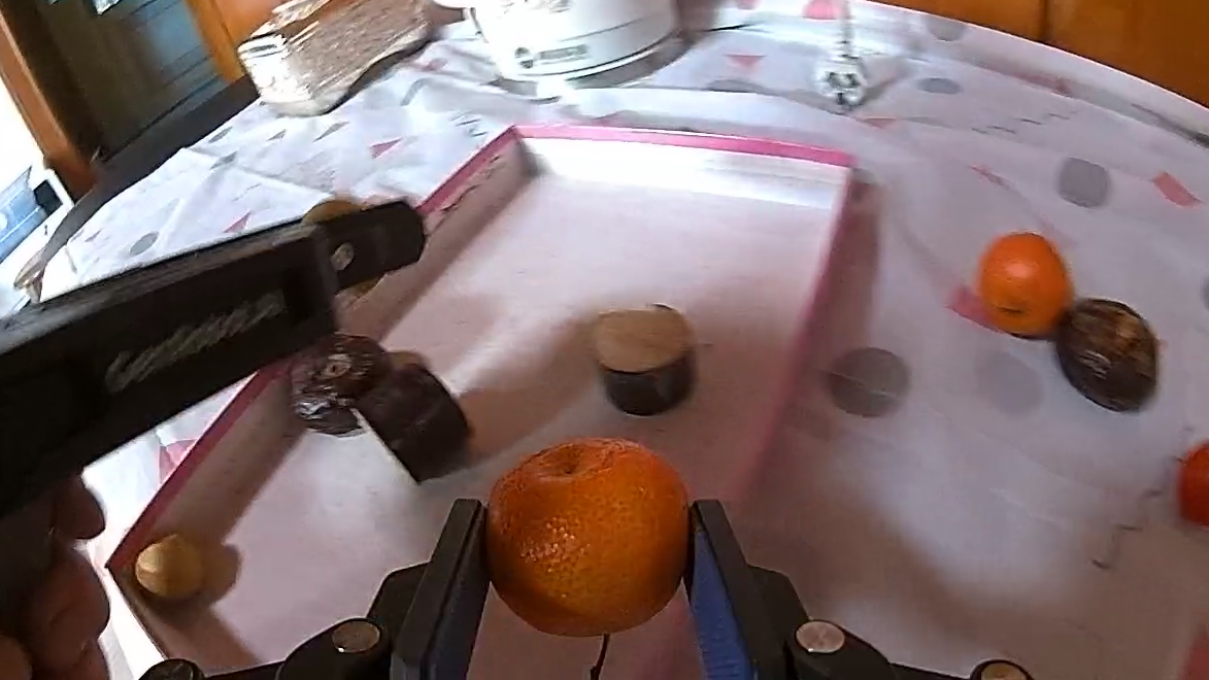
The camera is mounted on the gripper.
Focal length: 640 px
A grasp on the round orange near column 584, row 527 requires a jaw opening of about 1.4 inches.
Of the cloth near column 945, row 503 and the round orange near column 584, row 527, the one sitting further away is the cloth.
